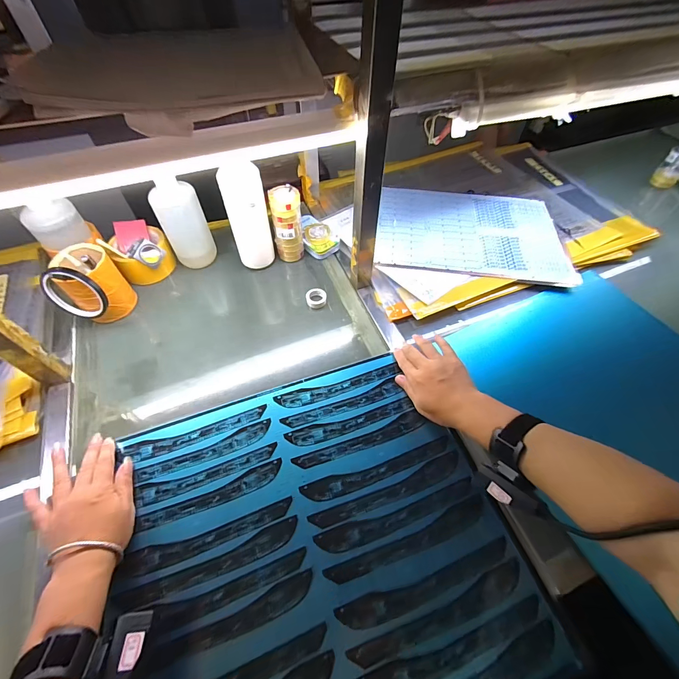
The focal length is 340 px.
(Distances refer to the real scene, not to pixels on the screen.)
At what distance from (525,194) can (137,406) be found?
34.25 inches

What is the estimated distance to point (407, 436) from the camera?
1.559ft

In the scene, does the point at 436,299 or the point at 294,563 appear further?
the point at 436,299

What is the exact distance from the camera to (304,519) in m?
0.411

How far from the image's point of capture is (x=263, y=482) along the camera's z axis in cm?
43.6

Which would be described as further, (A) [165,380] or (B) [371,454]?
(A) [165,380]

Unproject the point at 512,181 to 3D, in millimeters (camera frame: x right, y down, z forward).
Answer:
(406, -371, 795)

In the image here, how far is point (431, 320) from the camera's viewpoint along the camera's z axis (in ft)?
1.949

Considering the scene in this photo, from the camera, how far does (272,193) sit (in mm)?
560

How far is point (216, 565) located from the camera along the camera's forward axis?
38.4cm

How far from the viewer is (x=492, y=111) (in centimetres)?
43.3

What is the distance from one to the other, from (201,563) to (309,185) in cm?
67.7

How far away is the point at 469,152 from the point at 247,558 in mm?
973

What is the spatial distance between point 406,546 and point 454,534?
0.060 meters

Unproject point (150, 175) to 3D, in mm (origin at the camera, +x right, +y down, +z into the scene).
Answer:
(-286, -248, 514)

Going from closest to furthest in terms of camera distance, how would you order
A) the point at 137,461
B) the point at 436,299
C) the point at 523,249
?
the point at 137,461
the point at 436,299
the point at 523,249

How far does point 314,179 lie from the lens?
2.339 feet

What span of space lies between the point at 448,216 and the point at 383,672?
0.734m

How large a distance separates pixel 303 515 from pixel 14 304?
1.967ft

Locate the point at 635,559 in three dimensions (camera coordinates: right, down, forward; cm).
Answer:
(23.8, 17.7, 27.3)

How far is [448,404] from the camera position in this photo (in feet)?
1.421

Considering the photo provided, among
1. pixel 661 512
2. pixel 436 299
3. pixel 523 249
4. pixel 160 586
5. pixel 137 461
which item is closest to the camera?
pixel 661 512

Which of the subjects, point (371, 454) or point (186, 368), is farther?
point (186, 368)
